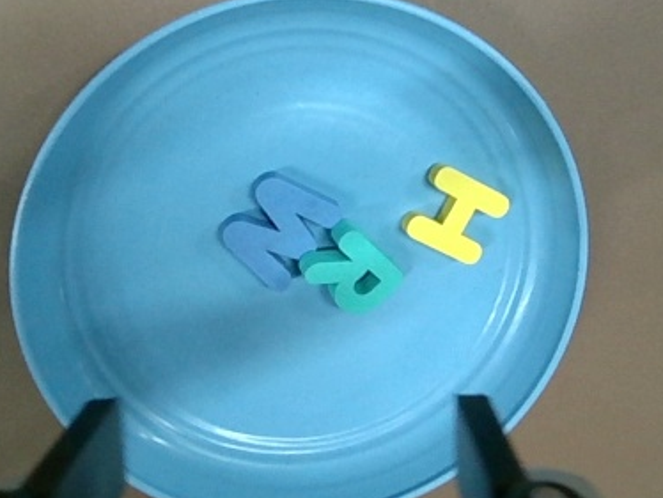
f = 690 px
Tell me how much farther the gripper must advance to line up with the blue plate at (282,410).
9.9 cm

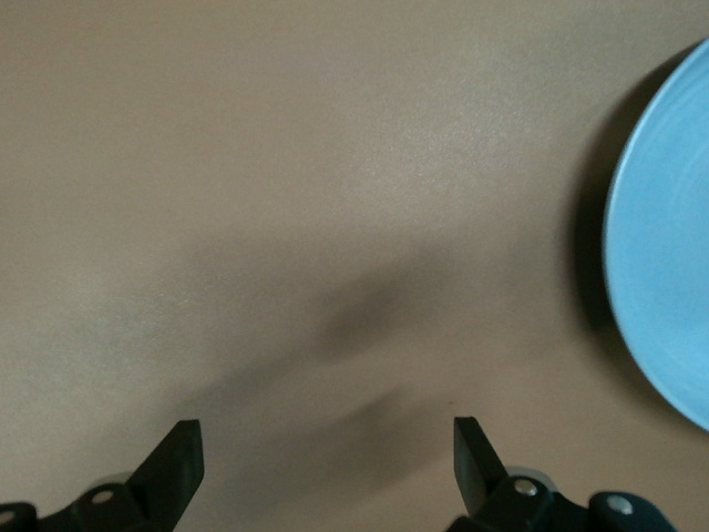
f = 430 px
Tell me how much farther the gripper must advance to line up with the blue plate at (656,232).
3.7 cm

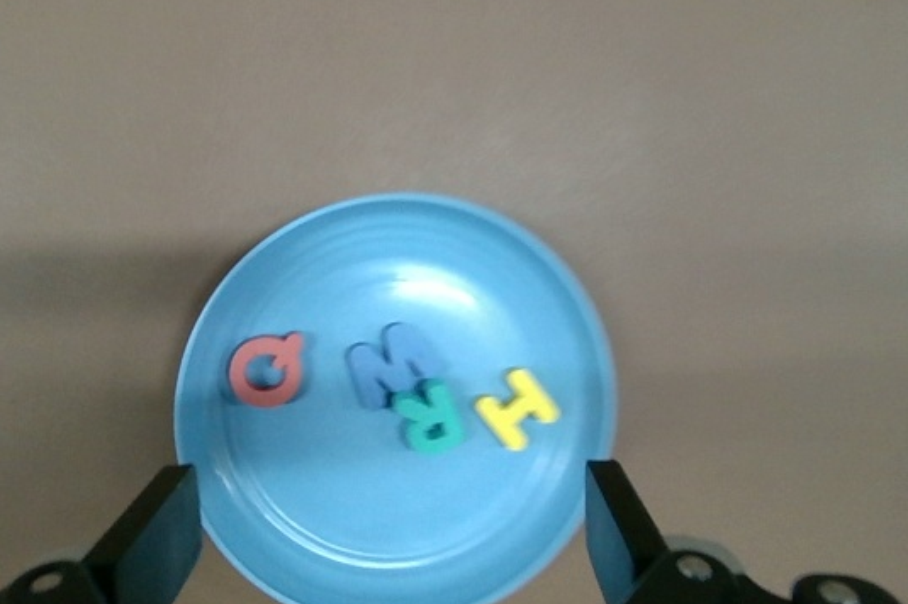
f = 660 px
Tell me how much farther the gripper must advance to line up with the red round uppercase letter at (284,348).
14.1 cm

